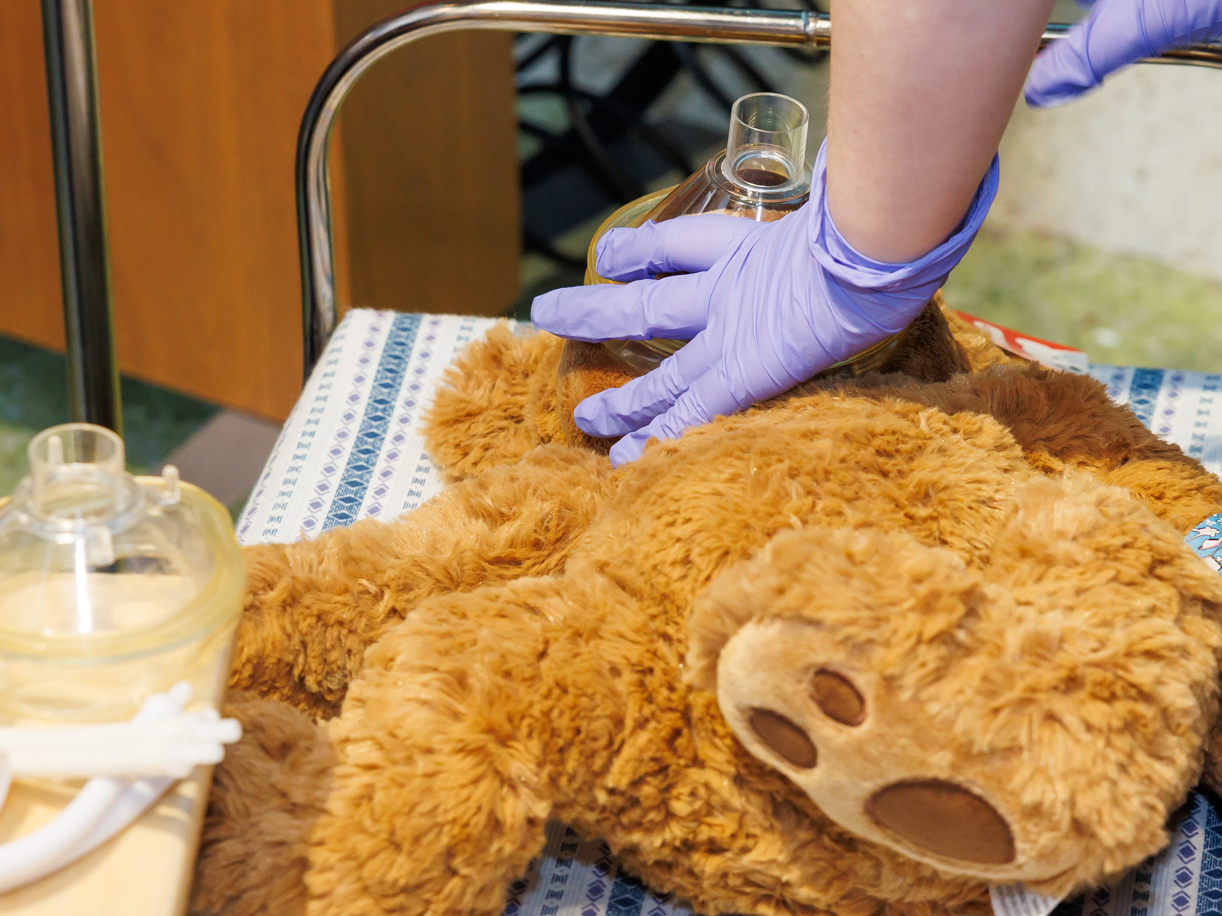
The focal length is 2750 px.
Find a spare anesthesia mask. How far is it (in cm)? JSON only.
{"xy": [84, 586], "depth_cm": 92.2}
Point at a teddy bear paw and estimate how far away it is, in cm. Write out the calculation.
Position in the image: (875, 755)
Endpoints: (726, 646), (1055, 871)
Apparent size = √((1055 - 726)² + (871 - 646)²) = 399 px
True size ≈ 14.0 cm
Depth = focal length × true size / apparent size = 2750 × 14.0 / 399 = 96.5 cm
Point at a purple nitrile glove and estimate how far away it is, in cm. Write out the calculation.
Position in the image: (740, 309)
Endpoints: (544, 330), (981, 222)
Apparent size = √((981 - 544)² + (330 - 222)²) = 450 px
True size ≈ 19.5 cm
Depth = focal length × true size / apparent size = 2750 × 19.5 / 450 = 119.2 cm
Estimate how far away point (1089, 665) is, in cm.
96.4
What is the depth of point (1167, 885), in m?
1.168
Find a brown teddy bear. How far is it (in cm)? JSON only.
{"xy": [744, 673], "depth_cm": 97.0}
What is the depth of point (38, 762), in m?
0.889
